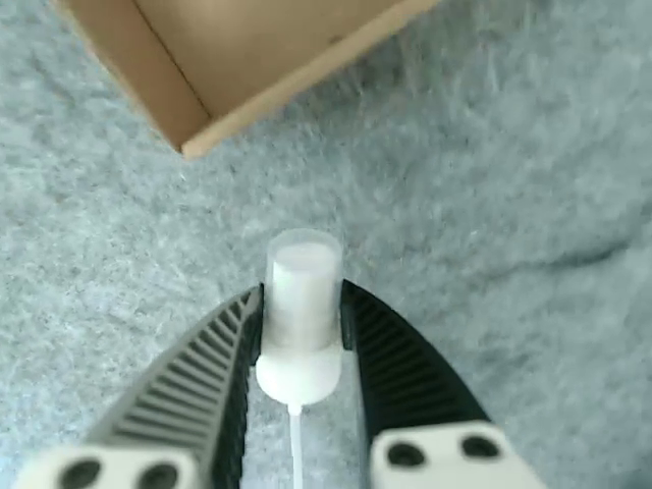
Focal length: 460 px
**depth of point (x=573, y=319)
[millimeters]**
Approx. 207 mm

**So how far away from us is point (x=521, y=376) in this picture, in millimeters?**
Approx. 221 mm

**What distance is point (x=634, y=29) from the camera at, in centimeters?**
Approx. 15.8 cm

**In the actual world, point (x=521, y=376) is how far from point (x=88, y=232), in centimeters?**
Approx. 20.7 cm

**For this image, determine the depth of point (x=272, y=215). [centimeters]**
Approx. 19.0 cm

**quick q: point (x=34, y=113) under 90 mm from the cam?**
No

